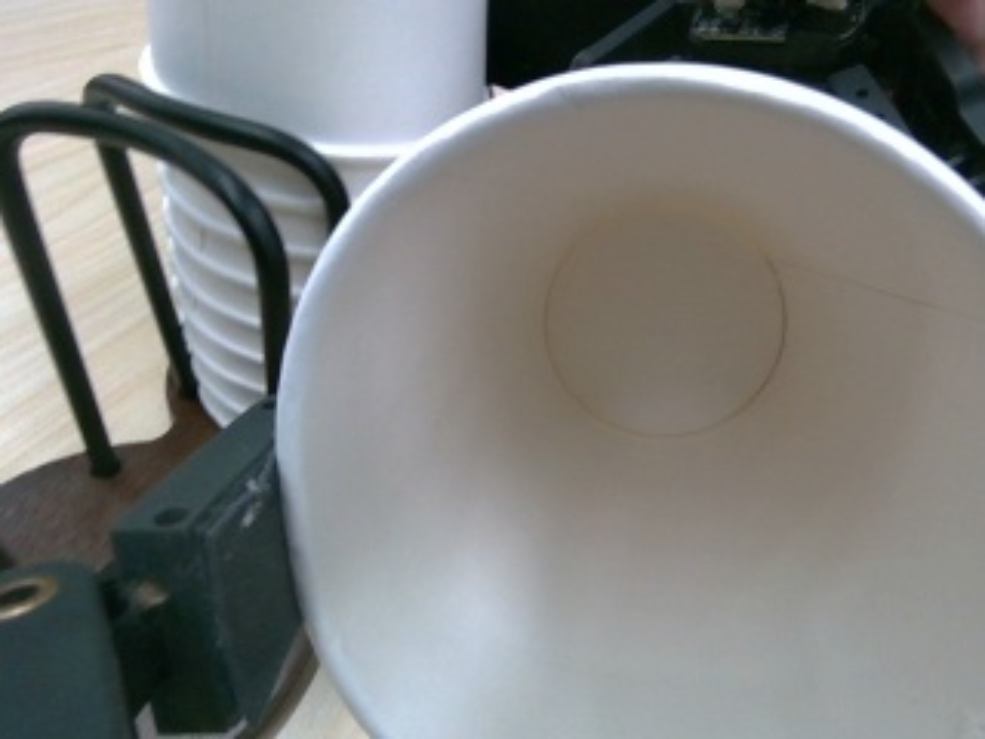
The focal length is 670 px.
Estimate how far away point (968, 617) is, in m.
0.07
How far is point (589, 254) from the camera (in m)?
0.13
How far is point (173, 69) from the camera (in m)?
0.15
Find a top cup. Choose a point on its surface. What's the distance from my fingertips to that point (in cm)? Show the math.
Where the fingertips would meet: at (617, 414), depth ≈ 11.4 cm
Top cup: at (355, 72), depth ≈ 14.9 cm
Ahead = object depth - fingertip depth = 14.9 - 11.4 = 3.5 cm
Right of the fingertips ≈ -5.5 cm
Down from the fingertips ≈ -7.4 cm
Straight-line distance = √(ahead² + right² + down²) = √(3.5² + (-5.5)² + (-7.4)²) = 9.9 cm
